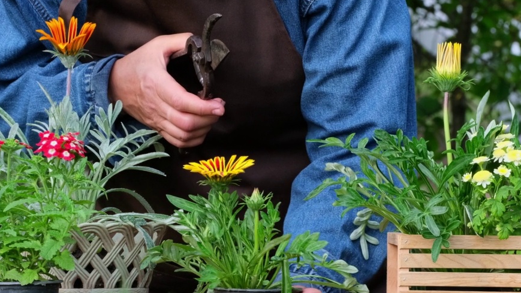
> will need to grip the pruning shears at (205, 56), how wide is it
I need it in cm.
About 6.2 centimetres, judging by the image.
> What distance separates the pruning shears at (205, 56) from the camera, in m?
1.504 metres.
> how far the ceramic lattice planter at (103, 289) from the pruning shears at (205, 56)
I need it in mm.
About 300 millimetres, straight-line.
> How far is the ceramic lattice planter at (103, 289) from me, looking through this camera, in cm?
The camera is 143.8 centimetres from the ceramic lattice planter at (103, 289).
